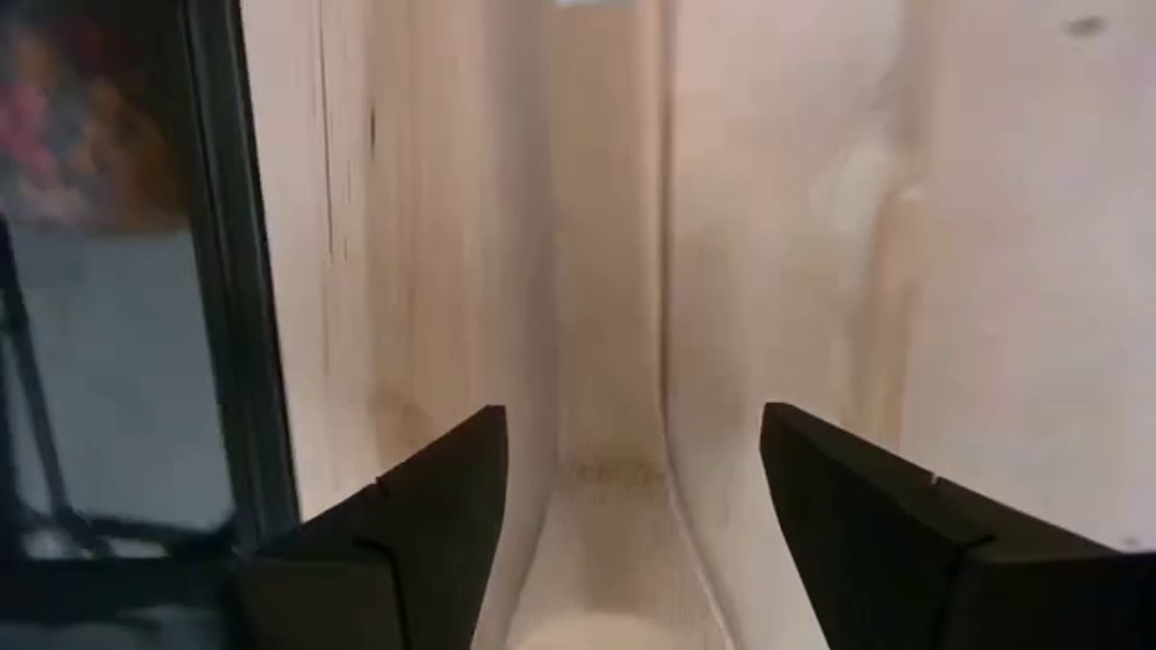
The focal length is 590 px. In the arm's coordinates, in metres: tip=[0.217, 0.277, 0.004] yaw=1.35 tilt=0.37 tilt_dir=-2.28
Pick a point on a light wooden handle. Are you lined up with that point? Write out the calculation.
Light wooden handle: at (605, 325)
Where the gripper would land: (662, 404)
Offset right in the picture ≈ -0.012 m
Offset up in the picture ≈ 0.016 m
Picture right, in the arm's axes = (cos(yaw), sin(yaw)) = (cos(1.35), sin(1.35)) = (0.219, 0.976)
Picture up, in the arm's axes = (-sin(yaw), cos(yaw)) = (-0.976, 0.219)
Move = offset right * picture right + offset up * picture up = -0.012 * (0.219, 0.976) + 0.016 * (-0.976, 0.219) = (-0.018, -0.008) m
Goal = tip + move = (0.217, 0.277) + (-0.018, -0.008) = (0.199, 0.269) m
Length of the move = sqrt((-0.018)^2 + (-0.008)^2) = 0.01970 m
Lined up (within 0.02 m)? 0.01970 < 0.02, so yes
